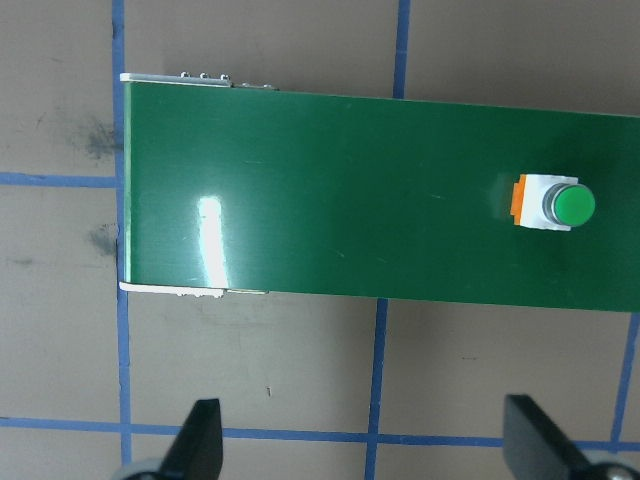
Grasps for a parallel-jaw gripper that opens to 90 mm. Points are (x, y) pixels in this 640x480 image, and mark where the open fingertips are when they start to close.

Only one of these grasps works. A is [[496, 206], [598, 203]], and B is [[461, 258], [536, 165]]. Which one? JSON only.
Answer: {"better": "A", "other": "slips"}

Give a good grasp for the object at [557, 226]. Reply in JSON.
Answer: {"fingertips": [[494, 197], [601, 209]]}

